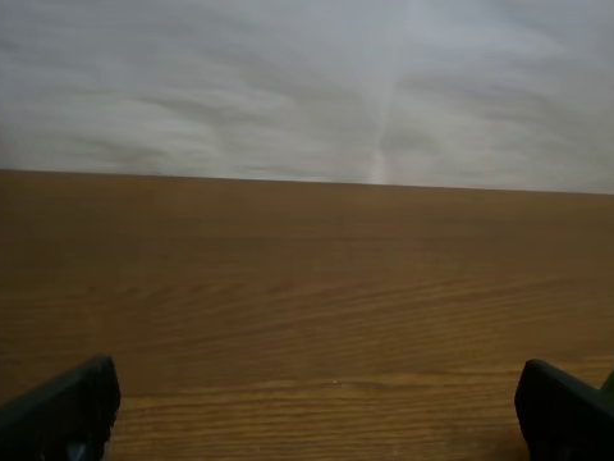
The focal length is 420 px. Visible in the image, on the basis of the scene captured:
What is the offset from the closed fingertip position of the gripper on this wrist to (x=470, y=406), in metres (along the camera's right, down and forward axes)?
(0.123, 0.099, 0.217)

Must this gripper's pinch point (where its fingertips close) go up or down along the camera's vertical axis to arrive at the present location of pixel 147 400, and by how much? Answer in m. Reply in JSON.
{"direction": "down", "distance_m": 0.082}

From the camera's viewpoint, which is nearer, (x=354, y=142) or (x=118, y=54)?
(x=118, y=54)

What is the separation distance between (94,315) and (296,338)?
0.566 ft

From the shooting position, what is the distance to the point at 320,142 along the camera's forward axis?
641 millimetres

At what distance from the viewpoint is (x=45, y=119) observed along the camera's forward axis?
559 mm

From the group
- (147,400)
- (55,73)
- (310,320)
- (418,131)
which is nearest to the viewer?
(147,400)

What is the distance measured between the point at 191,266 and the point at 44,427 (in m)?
0.360

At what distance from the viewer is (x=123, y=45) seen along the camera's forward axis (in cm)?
53.3

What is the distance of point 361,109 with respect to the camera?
626 millimetres

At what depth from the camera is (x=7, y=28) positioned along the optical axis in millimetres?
502

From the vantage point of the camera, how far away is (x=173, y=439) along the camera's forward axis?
26.4 cm

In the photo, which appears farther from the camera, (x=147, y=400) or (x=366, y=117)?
(x=366, y=117)

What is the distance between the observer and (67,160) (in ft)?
1.940

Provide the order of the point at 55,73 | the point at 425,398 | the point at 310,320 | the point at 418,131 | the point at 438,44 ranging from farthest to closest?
the point at 418,131 → the point at 438,44 → the point at 55,73 → the point at 310,320 → the point at 425,398

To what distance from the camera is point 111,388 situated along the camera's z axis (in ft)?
0.326

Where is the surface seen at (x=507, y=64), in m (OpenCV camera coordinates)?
(0.307, -0.254, 0.629)

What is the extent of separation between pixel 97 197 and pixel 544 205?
70.1cm

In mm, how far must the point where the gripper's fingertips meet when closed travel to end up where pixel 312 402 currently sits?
224

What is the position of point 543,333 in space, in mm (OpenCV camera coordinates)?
(232, 101, 401)

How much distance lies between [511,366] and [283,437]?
8.30 inches

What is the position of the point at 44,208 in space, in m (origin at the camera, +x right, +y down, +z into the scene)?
(-0.315, -0.027, 0.497)

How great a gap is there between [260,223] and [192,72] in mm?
229

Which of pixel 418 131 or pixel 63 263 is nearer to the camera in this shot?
pixel 63 263

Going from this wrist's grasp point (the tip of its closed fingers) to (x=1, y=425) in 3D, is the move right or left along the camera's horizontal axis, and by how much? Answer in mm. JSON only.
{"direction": "left", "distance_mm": 52}

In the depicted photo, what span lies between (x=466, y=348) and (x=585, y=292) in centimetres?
21.6

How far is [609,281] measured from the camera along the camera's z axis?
50.7 cm
